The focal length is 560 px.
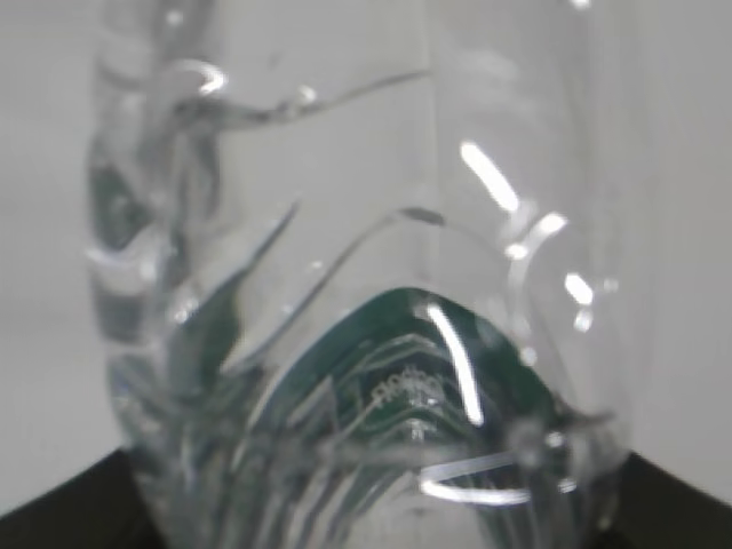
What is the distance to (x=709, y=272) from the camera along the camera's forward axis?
28.3 centimetres

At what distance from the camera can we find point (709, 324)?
276 millimetres

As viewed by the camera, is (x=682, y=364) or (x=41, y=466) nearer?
(x=41, y=466)

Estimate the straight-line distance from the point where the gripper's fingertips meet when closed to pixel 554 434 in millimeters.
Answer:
45

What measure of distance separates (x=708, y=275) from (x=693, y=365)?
0.151 feet

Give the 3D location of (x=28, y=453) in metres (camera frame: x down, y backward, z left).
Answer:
(0.080, -0.226, 0.136)

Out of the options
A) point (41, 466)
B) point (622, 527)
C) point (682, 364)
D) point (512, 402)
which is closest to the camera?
point (622, 527)

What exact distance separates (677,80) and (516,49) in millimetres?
91

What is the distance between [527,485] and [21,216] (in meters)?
0.31

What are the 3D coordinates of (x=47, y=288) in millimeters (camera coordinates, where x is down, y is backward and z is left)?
(18, -294, 167)

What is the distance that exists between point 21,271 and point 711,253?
36.5 cm

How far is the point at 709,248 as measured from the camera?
0.29 m

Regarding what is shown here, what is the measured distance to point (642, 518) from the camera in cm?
6.4

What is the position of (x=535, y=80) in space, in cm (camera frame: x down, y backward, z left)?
(-10.5, -34.2, -10.1)

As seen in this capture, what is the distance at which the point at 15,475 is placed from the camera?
0.23 m

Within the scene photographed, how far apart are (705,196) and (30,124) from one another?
1.186 feet

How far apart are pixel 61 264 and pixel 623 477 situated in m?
0.30

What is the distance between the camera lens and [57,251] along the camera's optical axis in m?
0.31

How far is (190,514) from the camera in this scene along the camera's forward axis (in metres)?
0.07

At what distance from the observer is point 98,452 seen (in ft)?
0.75

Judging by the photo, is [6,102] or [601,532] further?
[6,102]

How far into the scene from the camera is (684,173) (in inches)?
11.98

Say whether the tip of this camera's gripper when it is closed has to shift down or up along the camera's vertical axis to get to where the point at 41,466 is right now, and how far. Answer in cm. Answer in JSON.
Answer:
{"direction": "down", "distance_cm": 6.0}

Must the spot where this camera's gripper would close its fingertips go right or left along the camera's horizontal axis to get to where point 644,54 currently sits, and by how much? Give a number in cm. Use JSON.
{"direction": "right", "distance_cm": 15.8}

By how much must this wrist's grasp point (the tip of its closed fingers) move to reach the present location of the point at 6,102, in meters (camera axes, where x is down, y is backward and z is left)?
(-0.104, -0.171, 0.186)

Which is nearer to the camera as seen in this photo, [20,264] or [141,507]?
[141,507]

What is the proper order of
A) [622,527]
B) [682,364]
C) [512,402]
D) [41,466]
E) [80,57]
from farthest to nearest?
[80,57] → [682,364] → [41,466] → [512,402] → [622,527]
